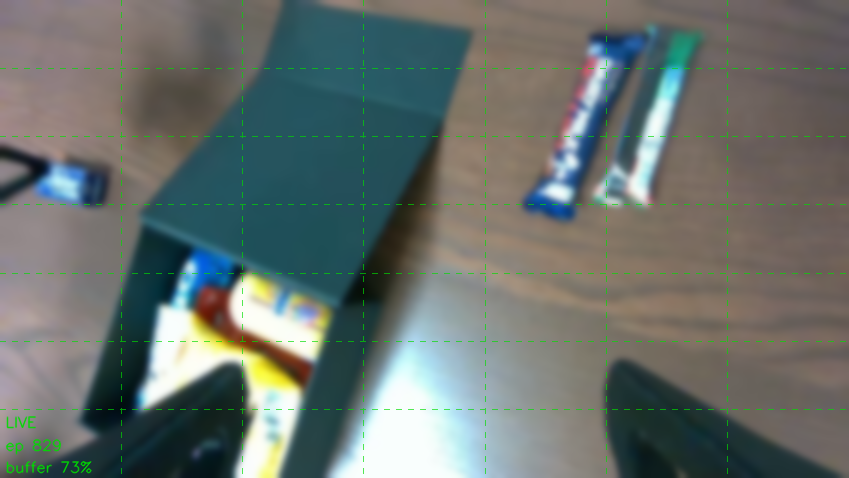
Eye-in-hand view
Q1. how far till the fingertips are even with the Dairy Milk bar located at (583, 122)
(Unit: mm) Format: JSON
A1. {"answer_mm": 248}

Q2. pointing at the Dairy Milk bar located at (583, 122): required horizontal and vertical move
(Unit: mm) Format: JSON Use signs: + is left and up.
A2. {"left_mm": -117, "up_mm": 17}

